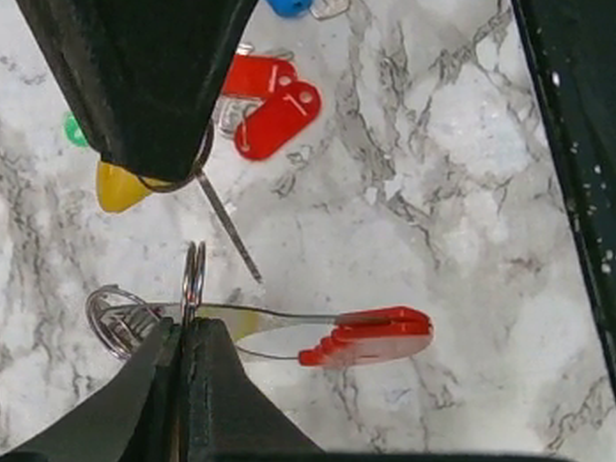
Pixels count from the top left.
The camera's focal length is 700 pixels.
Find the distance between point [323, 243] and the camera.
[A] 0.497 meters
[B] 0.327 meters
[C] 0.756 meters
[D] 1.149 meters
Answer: B
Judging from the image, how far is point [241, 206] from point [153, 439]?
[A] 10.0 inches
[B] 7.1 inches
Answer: A
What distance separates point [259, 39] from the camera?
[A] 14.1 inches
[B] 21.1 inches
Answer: A
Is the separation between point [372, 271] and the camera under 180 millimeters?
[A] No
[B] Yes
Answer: A
